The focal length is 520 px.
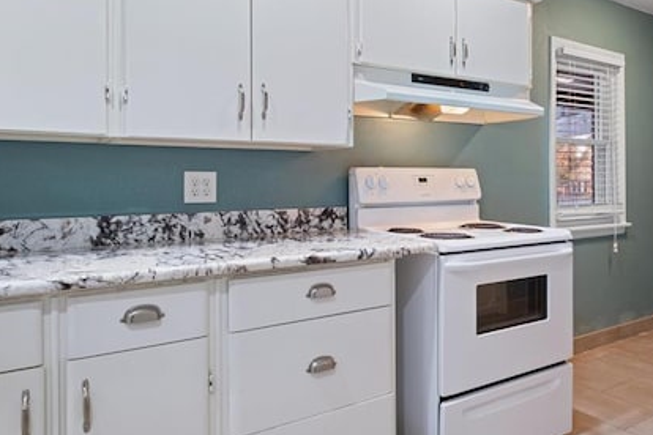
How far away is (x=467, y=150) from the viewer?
2.88 meters

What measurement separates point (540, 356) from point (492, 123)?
1.36 meters

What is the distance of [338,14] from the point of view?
2029 mm

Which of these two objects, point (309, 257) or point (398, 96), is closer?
point (309, 257)

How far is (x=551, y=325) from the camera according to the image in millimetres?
2213

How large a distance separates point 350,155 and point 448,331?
3.11 feet

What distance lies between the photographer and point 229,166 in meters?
2.17

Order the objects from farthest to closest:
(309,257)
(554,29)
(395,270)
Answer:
(554,29), (395,270), (309,257)

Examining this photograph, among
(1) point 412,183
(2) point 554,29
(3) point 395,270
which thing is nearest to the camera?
(3) point 395,270

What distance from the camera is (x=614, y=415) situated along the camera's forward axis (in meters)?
2.54

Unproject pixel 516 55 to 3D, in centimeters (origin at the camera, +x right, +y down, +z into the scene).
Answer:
(96, -81, 250)

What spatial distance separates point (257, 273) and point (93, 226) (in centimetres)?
70

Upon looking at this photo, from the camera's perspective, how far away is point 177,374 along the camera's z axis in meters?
1.52

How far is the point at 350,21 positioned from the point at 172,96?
79cm

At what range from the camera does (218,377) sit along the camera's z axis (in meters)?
1.58

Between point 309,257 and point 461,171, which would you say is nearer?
point 309,257

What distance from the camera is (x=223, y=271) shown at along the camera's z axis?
59.7 inches

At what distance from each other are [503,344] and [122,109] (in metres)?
1.64

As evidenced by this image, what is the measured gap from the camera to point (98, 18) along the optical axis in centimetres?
163

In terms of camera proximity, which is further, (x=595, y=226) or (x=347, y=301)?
(x=595, y=226)

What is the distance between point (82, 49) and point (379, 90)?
1034 millimetres

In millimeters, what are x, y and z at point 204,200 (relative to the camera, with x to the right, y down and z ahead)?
(-478, -71, 2124)

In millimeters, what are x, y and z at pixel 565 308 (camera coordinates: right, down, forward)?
(1060, 400, 2268)
